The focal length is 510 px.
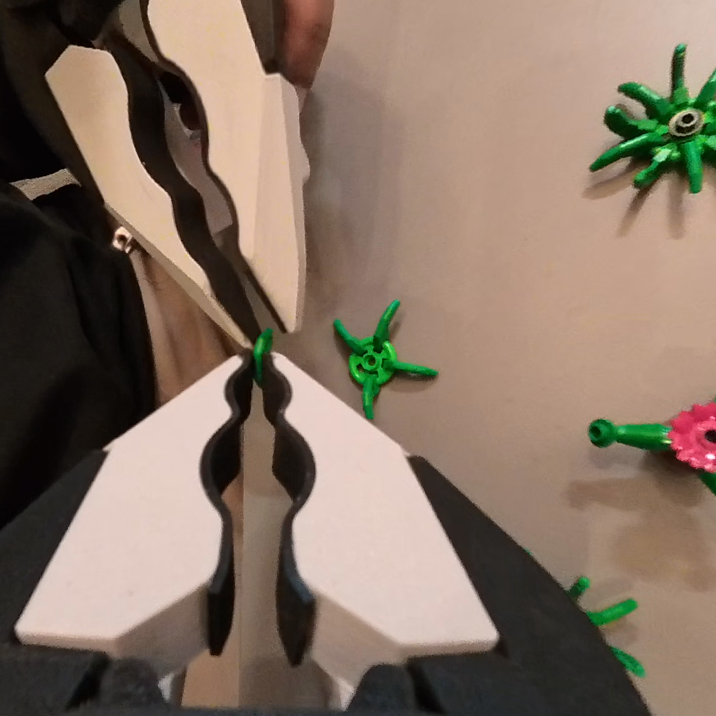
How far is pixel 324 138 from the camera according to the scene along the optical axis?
0.232 m

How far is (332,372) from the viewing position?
0.207 m

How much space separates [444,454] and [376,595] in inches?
4.68

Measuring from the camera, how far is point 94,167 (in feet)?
0.476

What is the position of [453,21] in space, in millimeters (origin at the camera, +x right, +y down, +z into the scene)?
(33, -128, 220)

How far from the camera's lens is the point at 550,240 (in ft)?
0.617

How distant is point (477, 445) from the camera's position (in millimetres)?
181

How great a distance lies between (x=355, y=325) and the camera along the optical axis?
20.7cm

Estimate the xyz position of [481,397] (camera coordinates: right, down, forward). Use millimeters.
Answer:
(40, 15, 184)

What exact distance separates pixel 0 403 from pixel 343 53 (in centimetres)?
21.5

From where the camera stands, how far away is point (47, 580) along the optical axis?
0.200 ft

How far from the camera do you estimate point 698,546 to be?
0.155 m

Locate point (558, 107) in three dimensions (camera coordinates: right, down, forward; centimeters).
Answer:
(6.4, -8.3, 19.7)

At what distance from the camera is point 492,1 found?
21.5 cm
